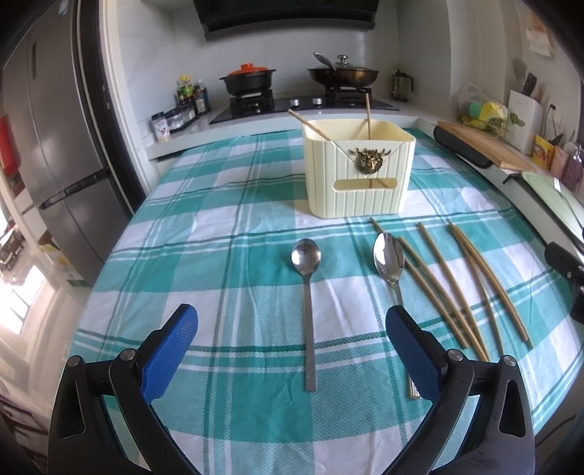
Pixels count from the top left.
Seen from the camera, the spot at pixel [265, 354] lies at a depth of 8 inches.
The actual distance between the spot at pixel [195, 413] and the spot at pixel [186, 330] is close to 5 inches.
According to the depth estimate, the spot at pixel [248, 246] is 12 inches from the camera.
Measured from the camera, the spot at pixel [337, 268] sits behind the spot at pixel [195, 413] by 5 inches.
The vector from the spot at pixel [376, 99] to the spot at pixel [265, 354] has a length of 49 inches.
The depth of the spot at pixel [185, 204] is 17 inches.
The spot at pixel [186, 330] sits 4 inches from the camera.
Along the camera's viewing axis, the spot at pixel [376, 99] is 37 inches out.
